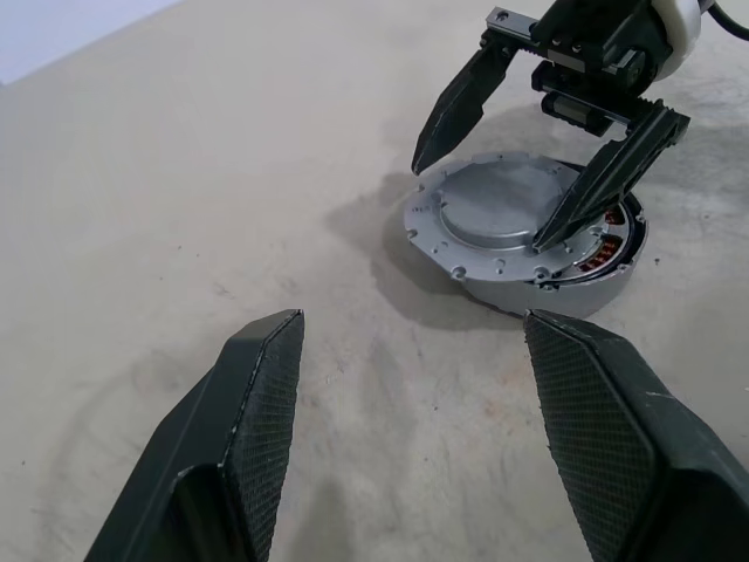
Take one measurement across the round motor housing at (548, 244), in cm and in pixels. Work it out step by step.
Real size: about 10.8 cm
Opposite edges: (420, 185), (626, 280)
Apparent size = sqrt((626 - 420)^2 + (280 - 185)^2) = 227 px
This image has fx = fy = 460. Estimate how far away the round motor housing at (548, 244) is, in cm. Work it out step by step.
Distance from the camera = focal length * real size / apparent size = 460 * 10.8 / 227 = 21.9 cm
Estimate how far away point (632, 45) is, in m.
0.180
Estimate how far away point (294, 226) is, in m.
0.267
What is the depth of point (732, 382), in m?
0.172
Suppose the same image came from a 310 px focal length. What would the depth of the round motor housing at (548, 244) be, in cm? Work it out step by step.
Distance from the camera = focal length * real size / apparent size = 310 * 10.8 / 227 = 14.7 cm
